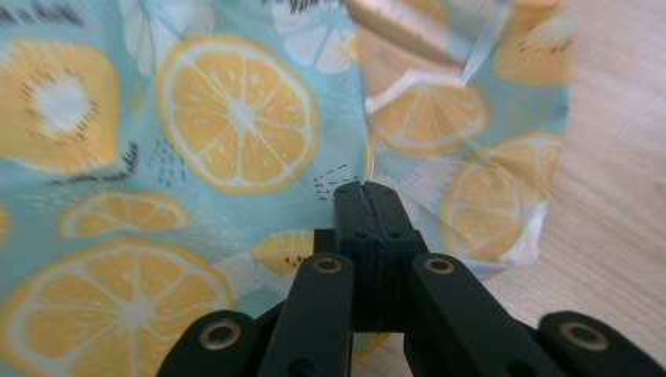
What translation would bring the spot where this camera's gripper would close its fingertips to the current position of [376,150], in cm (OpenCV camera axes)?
(0.6, -2.2, 0.5)

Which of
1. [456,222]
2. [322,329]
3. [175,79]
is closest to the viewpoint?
[322,329]

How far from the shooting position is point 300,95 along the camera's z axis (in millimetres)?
121

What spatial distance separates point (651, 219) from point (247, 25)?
0.536ft

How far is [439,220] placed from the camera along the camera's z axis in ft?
0.34

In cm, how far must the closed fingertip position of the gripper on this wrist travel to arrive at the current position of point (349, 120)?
3.3

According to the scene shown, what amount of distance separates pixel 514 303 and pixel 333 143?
0.268 ft

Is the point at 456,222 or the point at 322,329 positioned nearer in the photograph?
the point at 322,329

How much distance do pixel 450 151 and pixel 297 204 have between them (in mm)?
53

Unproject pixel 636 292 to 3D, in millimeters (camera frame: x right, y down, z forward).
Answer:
(103, 35, 114)

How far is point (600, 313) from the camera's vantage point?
4.44 inches

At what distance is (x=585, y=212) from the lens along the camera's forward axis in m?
0.12

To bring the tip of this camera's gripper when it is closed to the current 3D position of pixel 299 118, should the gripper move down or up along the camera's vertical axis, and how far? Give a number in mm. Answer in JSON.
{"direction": "up", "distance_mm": 33}

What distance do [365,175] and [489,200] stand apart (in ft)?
0.13

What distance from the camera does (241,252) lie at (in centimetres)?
10.3

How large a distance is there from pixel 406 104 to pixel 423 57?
1.26 inches

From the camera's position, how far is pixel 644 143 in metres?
0.13

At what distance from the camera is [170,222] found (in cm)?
10.7

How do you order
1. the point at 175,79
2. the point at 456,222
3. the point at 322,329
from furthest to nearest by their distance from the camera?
the point at 175,79 > the point at 456,222 > the point at 322,329

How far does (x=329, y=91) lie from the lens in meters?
0.12

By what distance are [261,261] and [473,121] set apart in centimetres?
8.3

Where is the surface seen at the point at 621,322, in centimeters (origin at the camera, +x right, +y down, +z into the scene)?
(9.6, 4.4, 11.2)

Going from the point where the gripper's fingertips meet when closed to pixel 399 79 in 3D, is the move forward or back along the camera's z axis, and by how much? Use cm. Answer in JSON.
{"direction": "forward", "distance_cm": 2.5}

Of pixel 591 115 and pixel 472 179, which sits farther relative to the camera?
pixel 591 115

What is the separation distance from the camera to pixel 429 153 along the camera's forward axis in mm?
113

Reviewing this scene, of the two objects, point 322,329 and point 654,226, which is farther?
point 654,226

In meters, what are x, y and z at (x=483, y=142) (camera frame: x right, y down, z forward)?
(0.050, -0.015, 0.111)
